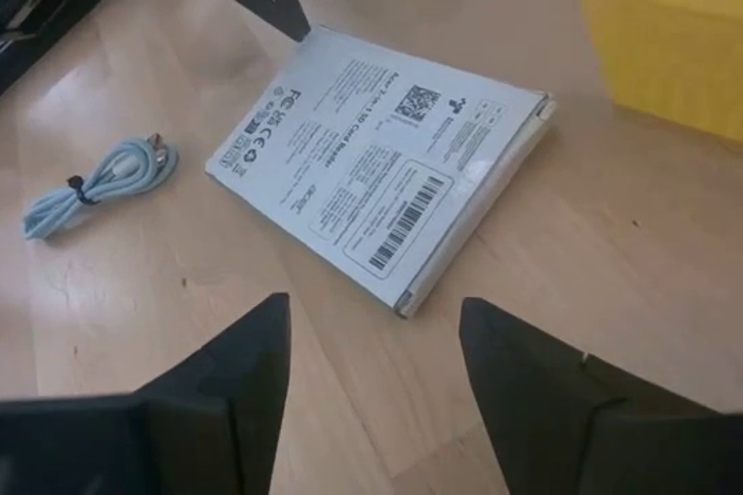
Q: Could you estimate how far the yellow bin seen at (695, 54) is from the camera? Use a full sentence.
A: The yellow bin seen at (695, 54) has a depth from the camera of 10.1 centimeters.
Q: Estimate how far the yellow bin seen at (695, 54) sits to the left or right of the gripper tips. Use a full sentence.
A: Taken left-right from the claw, the yellow bin seen at (695, 54) is located 6.8 centimeters right.
Q: Looking at the wrist feed, should the fingers be moved up or down to point at the yellow bin seen at (695, 54)? Use a full sentence.
A: In the gripper's camera frame, the direction toward the yellow bin seen at (695, 54) is up.
